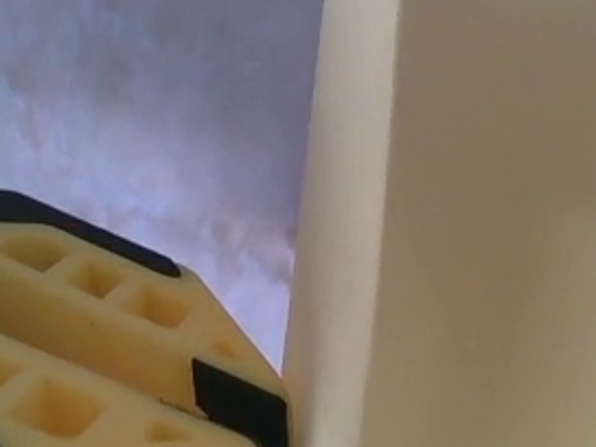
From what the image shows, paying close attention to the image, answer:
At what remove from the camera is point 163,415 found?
0.12m

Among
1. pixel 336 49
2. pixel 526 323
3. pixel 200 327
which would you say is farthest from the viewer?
pixel 336 49

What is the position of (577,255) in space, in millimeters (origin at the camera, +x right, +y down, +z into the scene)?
(54, 6, 162)

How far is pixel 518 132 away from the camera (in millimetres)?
174

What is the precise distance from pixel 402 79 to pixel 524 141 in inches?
1.55

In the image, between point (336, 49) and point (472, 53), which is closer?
point (472, 53)

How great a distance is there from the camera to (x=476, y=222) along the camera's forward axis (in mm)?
182

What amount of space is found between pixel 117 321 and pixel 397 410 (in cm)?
8.5

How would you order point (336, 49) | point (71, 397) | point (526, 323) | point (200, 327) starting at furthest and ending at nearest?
point (336, 49) > point (526, 323) > point (200, 327) > point (71, 397)

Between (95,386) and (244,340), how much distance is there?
0.103 ft

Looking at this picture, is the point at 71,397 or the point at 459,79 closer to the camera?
the point at 71,397

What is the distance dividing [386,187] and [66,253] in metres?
0.08

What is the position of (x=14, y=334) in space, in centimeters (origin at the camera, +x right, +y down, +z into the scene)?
(-4.6, 1.8, 14.3)

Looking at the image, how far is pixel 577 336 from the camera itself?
0.532 ft

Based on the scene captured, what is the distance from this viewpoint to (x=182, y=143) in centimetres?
27.6

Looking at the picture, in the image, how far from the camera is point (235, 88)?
0.834 feet

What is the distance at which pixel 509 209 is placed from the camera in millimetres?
175

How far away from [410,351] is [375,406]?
0.060 ft

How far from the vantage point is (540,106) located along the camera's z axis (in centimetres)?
17.0

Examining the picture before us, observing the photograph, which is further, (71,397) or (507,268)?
(507,268)

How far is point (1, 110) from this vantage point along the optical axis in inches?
15.87

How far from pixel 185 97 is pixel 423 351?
12.5 cm

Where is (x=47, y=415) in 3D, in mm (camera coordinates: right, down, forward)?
(-34, 26, 119)
